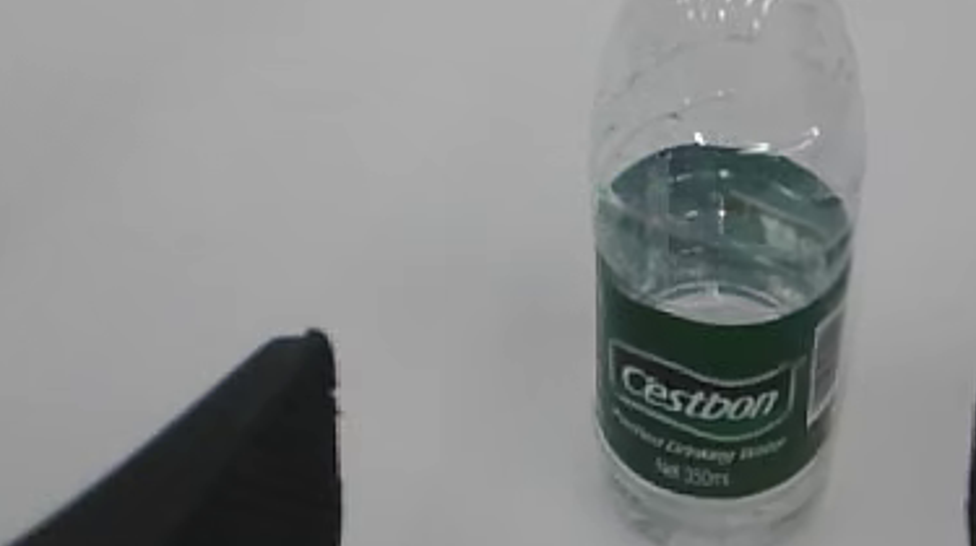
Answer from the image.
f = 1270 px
> Can you confirm the bottle lies to the right of the end effector?
yes
> How far forward along the gripper's axis does the bottle sit relative to the gripper's fingertips?
Estimated 5 in.
